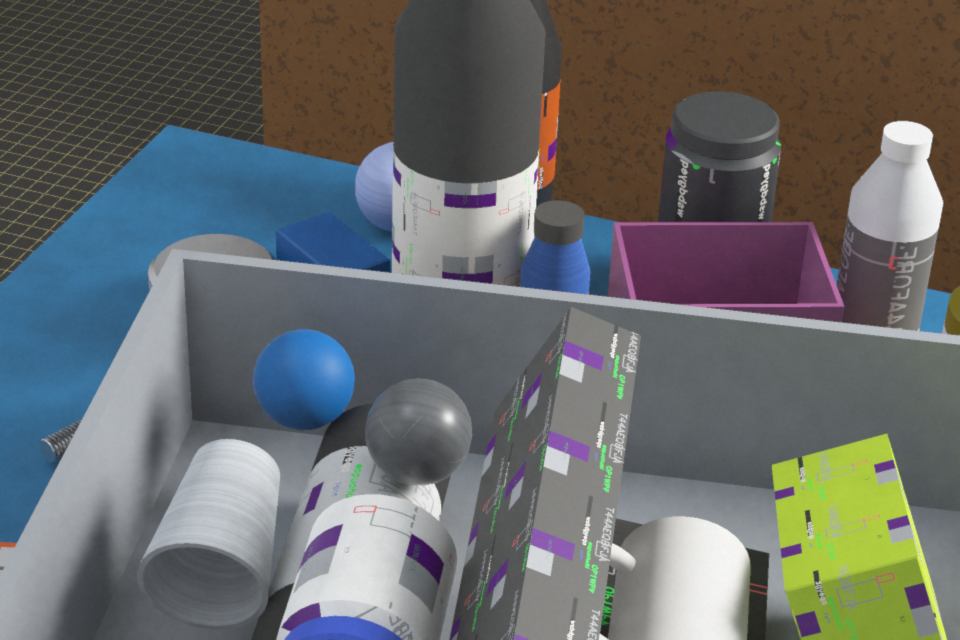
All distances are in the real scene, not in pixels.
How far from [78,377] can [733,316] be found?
42.1 centimetres

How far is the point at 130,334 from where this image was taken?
1103mm

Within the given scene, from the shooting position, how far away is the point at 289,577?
1.01m

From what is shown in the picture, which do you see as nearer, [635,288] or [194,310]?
[194,310]

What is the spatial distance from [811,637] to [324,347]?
12.81 inches

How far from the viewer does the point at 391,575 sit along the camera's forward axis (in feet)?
3.00

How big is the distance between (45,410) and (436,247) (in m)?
0.26

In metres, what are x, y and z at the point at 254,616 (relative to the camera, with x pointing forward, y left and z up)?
(1.014, 0.113, -0.149)

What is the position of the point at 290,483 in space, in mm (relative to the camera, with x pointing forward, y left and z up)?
(1186, 112, -96)

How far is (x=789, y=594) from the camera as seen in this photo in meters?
0.94

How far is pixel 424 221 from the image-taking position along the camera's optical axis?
1204 mm

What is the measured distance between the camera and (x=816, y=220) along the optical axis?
161.5cm

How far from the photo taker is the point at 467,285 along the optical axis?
1155 millimetres

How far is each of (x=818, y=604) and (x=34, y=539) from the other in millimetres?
371

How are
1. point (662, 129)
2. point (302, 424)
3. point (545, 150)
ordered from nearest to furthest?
point (302, 424) → point (545, 150) → point (662, 129)

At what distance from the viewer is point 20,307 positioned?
52.65 inches

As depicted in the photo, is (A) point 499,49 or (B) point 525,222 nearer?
(A) point 499,49
